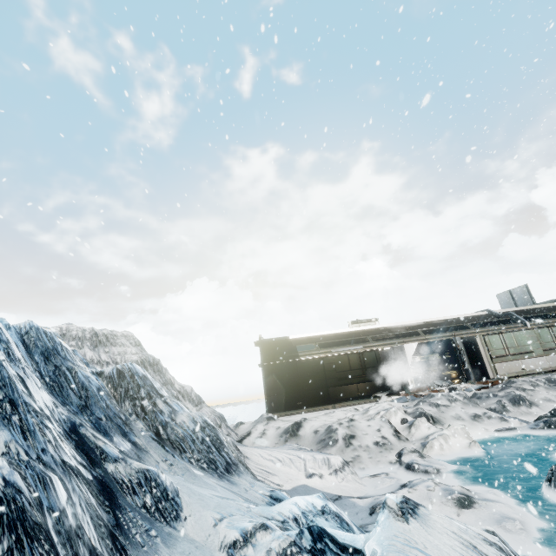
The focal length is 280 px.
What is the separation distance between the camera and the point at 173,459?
5137 mm

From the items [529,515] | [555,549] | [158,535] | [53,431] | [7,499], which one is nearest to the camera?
[7,499]

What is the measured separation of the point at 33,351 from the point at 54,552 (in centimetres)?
447

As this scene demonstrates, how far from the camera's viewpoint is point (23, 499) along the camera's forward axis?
9.14 feet

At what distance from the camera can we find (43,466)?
11.0 ft

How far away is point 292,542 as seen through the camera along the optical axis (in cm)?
329

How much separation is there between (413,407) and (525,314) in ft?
51.5

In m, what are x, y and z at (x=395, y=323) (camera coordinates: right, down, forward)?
(8.99, 3.48, 21.23)

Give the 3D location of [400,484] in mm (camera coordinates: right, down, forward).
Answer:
(3192, 5358, 7219)

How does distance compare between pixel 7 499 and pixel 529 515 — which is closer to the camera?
pixel 7 499

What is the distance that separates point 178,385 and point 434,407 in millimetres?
11122

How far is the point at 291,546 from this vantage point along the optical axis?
10.6ft

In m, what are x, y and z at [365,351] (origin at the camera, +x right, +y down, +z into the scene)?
(5.43, 4.56, 17.28)

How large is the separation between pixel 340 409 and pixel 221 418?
6.74 m

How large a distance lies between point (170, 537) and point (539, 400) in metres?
16.2

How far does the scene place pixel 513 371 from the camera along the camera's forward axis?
1744 centimetres

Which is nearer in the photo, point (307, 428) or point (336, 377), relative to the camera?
point (307, 428)

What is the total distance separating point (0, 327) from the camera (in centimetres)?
508

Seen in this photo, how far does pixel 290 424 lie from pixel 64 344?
361 inches

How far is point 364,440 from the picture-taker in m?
9.96

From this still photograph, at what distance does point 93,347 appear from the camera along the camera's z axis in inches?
393

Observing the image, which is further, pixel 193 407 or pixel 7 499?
pixel 193 407

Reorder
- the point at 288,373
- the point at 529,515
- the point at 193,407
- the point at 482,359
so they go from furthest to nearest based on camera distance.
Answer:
the point at 482,359 > the point at 288,373 > the point at 193,407 > the point at 529,515
